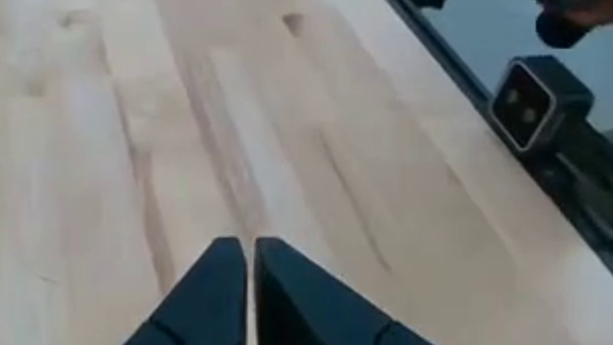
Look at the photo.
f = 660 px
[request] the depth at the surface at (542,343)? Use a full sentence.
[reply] In camera coordinates, the surface at (542,343) has a depth of 34.4 cm.
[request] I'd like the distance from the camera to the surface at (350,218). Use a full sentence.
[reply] The camera is separated from the surface at (350,218) by 38.4 cm.
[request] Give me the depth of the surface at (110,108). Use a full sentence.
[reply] Measured from the camera, the surface at (110,108) is 42.4 cm away.
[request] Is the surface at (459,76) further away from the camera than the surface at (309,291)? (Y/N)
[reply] Y
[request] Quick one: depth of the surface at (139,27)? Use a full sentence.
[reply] The picture puts the surface at (139,27) at a depth of 49.4 cm.
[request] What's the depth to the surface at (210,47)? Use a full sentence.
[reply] In camera coordinates, the surface at (210,47) has a depth of 48.6 cm.
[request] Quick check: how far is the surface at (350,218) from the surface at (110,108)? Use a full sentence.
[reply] A string stretched from the surface at (350,218) to the surface at (110,108) would measure 17.3 cm.
